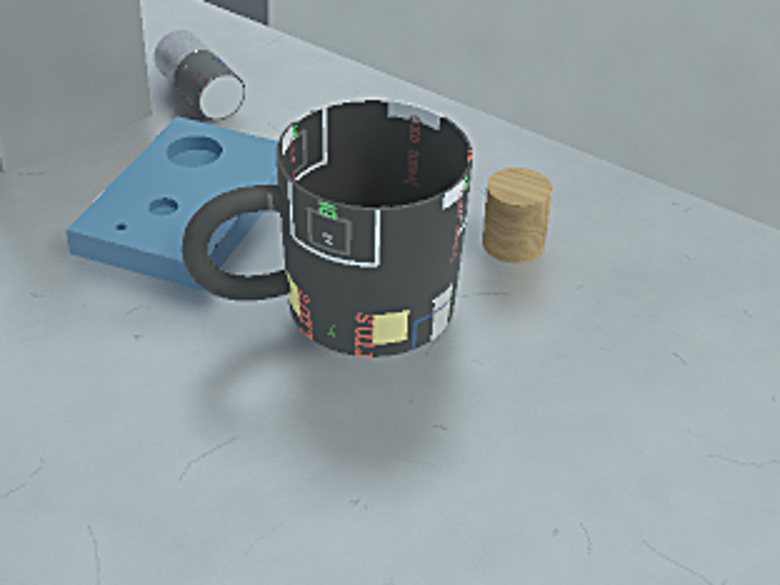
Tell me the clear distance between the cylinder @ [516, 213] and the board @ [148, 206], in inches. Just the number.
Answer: 3.8
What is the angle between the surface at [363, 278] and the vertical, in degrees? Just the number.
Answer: 2
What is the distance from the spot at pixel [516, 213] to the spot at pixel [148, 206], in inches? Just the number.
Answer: 6.2
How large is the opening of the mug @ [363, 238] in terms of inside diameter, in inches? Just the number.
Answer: 2.8
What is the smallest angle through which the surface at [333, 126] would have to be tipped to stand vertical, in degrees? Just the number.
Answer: 1
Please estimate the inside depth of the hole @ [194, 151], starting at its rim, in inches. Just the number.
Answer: 0.3
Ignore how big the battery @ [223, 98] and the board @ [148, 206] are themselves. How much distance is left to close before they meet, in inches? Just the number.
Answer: 0.5
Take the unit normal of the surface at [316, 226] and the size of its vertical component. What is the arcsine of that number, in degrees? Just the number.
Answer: 2
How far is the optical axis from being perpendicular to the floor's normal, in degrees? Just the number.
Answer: 41
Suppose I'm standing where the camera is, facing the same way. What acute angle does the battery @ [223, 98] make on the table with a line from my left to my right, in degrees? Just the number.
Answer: 57
